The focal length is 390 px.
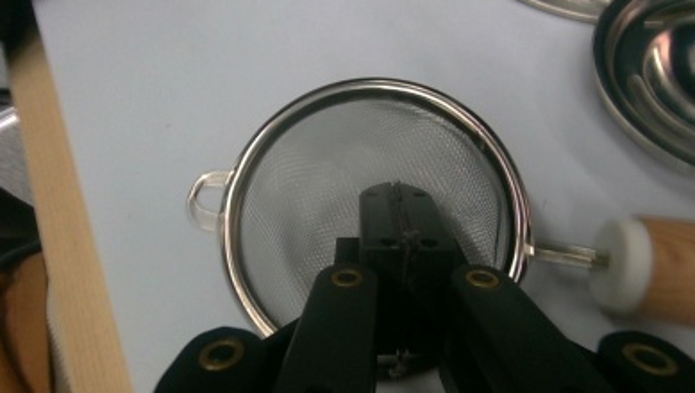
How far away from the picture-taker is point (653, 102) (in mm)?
101

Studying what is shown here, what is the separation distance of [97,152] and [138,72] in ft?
0.12

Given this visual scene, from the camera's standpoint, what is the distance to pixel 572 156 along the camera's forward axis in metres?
0.11

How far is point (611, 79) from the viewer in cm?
10.2

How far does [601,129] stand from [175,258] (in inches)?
5.42

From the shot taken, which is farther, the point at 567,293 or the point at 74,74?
the point at 74,74

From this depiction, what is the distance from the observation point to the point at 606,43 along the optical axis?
0.347 feet

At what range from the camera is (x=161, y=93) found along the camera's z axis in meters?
0.15

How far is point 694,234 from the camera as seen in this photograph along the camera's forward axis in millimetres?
89

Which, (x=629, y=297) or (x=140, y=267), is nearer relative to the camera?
(x=629, y=297)

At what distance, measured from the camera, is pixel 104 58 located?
0.547ft

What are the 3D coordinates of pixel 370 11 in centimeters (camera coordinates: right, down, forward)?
(0.9, -7.0, 14.7)

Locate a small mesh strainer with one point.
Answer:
[333,165]

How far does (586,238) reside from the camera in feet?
0.34

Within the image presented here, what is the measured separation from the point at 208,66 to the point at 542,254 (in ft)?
0.45

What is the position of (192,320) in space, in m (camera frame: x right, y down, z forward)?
(-0.047, 0.038, 0.118)

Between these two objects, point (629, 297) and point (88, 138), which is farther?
point (88, 138)

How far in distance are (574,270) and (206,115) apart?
0.429 ft
